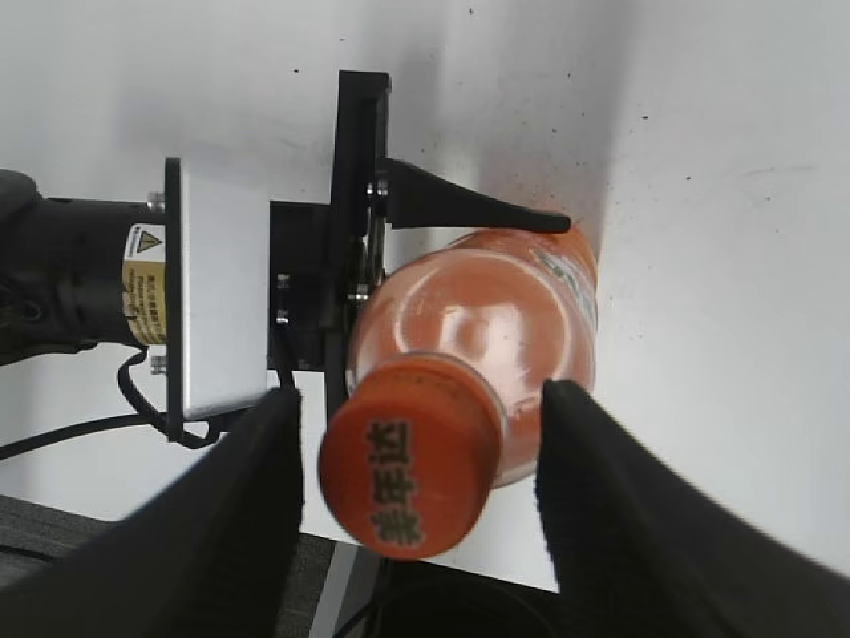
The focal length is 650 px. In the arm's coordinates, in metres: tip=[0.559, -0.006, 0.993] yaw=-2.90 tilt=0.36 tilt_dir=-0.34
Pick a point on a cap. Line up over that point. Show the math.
Cap: pixel (419, 457)
Spot straight below the gripper: (421, 431)
Error right in the image: about 0.005 m
Error up in the image: about 0.004 m
Image right, in the arm's axes = (cos(yaw), sin(yaw)) = (cos(-2.90), sin(-2.90)) = (-0.971, -0.239)
Image up, in the arm's axes = (-sin(yaw), cos(yaw)) = (0.239, -0.971)
Move = error right * image right + error up * image up = 0.005 * (-0.971, -0.239) + 0.004 * (0.239, -0.971) = (-0.004, -0.005) m
New position = tip + move = (0.559, -0.006) + (-0.004, -0.005) = (0.555, -0.011) m
Length of the move = sqrt((-0.004)^2 + (-0.005)^2) = 0.006 m
Lined up to begin with (within 0.02 m)? 0.006 < 0.02, so yes
